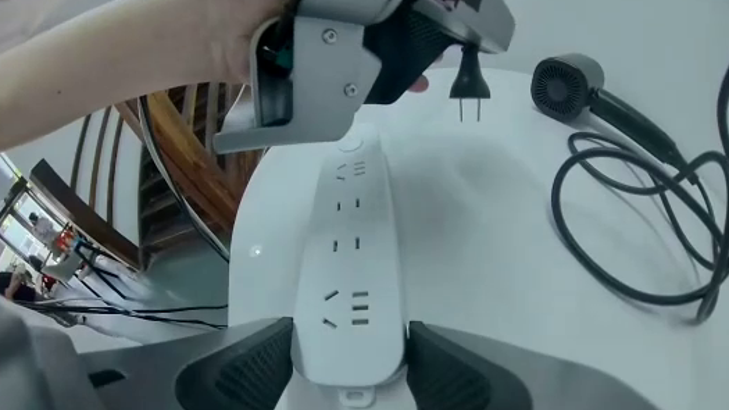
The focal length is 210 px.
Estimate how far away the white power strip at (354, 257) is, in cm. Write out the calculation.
Actual size ~ 5.2 cm
Edges: (302, 257), (399, 257)
Size in the image = 399 - 302 = 97 px
Depth = focal length * actual size / size in the image = 210 * 5.2 / 97 = 11.3 cm
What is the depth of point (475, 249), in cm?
12.6
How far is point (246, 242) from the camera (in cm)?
18.8
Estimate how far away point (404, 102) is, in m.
0.285
